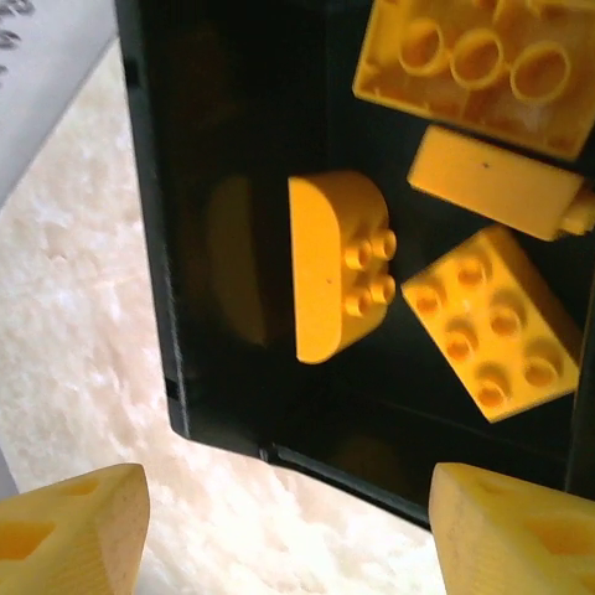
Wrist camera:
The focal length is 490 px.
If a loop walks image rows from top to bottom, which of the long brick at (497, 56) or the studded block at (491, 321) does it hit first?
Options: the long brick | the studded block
the long brick

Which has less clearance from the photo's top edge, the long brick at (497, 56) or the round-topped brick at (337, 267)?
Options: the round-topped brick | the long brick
the long brick

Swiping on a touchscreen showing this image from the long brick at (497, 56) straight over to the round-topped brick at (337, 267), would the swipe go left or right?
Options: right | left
left

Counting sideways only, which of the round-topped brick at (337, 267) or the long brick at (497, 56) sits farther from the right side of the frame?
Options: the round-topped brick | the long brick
the round-topped brick

